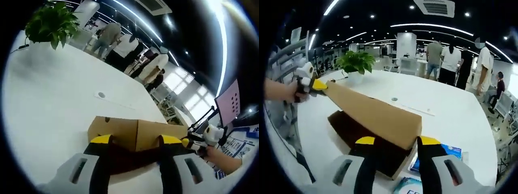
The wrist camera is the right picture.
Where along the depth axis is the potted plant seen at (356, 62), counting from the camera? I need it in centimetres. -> 60.2
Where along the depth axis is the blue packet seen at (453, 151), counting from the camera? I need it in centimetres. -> 16.3
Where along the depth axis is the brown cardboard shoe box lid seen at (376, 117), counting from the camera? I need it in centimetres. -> 10.1
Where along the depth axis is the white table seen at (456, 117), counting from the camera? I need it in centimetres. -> 37.2
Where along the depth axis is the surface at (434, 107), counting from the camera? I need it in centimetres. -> 45.6
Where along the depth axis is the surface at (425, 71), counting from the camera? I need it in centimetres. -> 325.4
